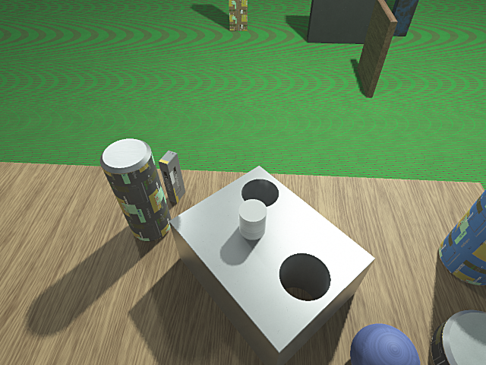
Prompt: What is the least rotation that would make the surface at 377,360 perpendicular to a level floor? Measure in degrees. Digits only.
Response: 56

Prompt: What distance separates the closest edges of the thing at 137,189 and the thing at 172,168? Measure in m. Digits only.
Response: 0.02

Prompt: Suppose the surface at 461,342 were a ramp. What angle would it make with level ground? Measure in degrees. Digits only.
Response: 0

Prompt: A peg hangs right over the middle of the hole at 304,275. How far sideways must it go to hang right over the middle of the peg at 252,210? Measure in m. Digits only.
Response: 0.07

